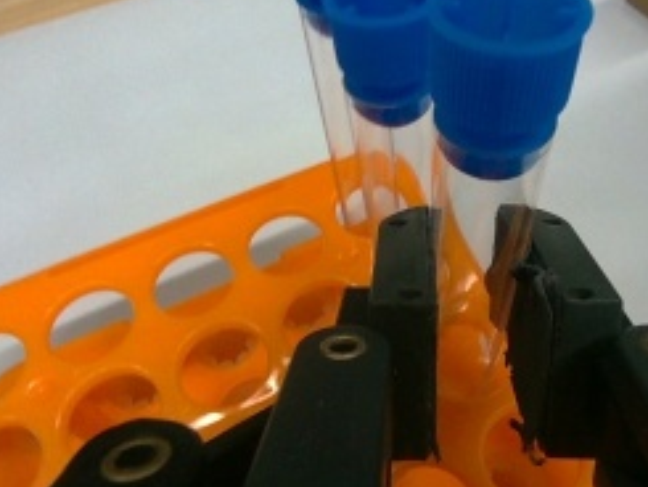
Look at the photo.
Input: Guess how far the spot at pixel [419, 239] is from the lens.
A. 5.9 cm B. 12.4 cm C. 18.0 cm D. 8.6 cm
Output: D.
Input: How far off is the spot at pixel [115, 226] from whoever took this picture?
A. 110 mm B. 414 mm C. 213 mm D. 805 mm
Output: C.
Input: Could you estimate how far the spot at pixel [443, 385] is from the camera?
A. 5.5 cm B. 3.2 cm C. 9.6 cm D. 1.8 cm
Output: C.
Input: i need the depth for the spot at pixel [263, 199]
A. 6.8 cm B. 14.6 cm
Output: B.
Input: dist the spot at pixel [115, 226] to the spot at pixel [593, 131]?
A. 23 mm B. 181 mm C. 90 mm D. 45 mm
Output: B.
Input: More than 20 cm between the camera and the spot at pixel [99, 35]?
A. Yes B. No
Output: A.
